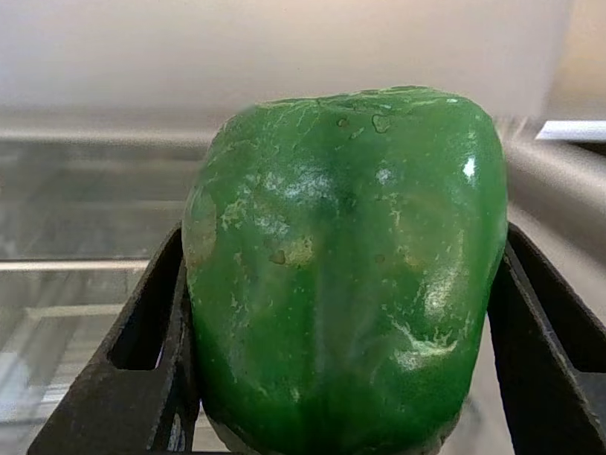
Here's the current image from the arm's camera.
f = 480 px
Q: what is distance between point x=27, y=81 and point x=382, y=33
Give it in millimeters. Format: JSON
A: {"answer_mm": 248}
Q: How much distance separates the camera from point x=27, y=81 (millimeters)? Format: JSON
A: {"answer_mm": 329}
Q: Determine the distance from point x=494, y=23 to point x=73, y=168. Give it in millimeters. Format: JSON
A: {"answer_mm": 377}
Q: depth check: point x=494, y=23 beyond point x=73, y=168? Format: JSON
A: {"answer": false}
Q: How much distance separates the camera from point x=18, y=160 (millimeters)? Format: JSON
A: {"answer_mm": 438}
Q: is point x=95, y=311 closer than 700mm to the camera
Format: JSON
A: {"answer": true}
